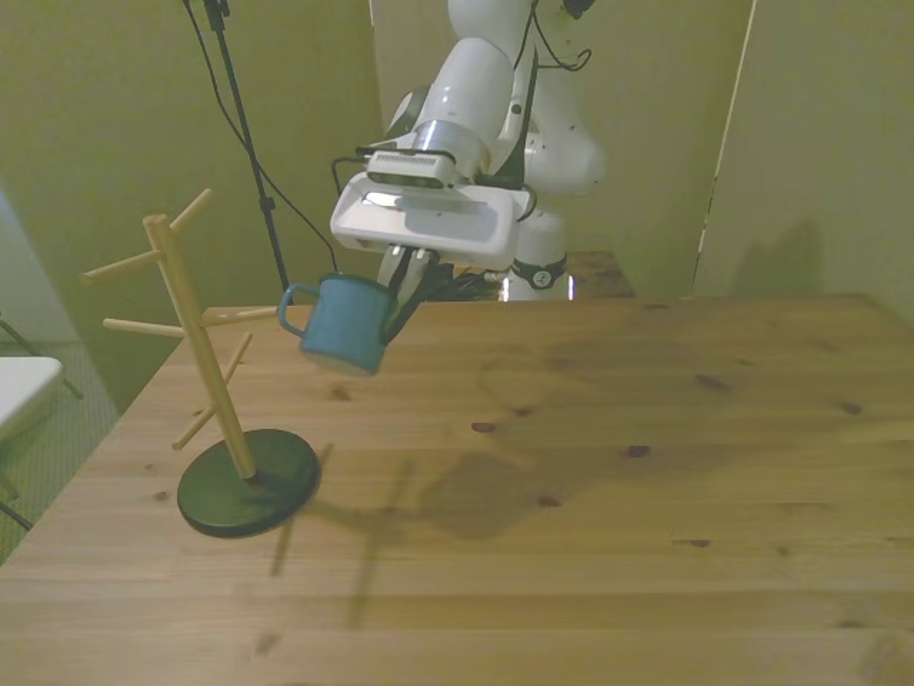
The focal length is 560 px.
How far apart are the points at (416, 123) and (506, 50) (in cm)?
20.2
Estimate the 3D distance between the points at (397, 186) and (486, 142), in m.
0.102
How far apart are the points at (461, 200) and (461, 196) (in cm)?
0.4
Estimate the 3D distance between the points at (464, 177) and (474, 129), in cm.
5.4
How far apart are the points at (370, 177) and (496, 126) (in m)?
0.143
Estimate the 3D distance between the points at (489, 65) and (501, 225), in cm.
18.7
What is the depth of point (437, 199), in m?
0.563
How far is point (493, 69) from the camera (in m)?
0.584
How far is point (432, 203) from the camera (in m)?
0.563
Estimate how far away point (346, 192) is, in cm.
59.3
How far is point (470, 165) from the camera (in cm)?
55.9
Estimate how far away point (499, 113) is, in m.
0.588
